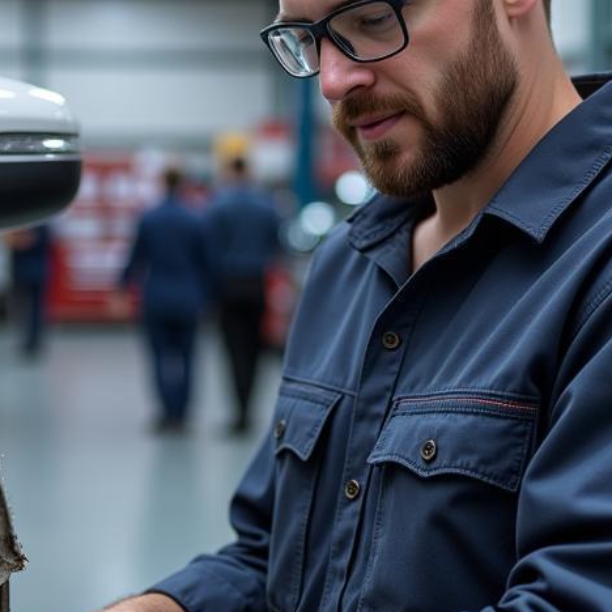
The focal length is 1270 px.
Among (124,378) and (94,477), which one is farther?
(124,378)

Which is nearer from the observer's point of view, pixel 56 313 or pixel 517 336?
pixel 517 336

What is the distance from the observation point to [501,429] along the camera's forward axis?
112cm

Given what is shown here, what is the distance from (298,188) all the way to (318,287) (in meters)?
9.13

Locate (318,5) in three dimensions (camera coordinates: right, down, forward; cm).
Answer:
(1, -29, 126)

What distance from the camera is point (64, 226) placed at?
50.0ft

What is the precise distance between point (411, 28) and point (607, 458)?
1.55 ft

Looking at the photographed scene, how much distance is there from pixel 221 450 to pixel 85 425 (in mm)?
1100

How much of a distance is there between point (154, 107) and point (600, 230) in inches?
649

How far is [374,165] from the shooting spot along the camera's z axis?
4.37ft

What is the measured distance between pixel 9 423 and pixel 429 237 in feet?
20.6

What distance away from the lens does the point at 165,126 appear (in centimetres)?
1722

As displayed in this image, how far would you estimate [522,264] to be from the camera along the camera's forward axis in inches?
48.0

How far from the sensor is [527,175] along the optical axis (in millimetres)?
1238

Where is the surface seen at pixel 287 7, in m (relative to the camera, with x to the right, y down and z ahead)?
(-0.02, -0.30, 1.28)

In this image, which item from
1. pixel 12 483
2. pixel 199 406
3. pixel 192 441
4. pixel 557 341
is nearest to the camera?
pixel 557 341

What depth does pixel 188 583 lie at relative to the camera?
55.5 inches

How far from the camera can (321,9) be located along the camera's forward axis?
1.26 m

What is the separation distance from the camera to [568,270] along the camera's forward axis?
1.14 meters

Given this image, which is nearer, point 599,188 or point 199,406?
point 599,188

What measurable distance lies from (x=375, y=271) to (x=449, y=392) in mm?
297

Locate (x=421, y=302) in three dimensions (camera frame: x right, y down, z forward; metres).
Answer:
(0.11, 0.00, 1.29)

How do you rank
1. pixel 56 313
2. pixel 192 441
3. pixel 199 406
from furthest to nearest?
pixel 56 313, pixel 199 406, pixel 192 441
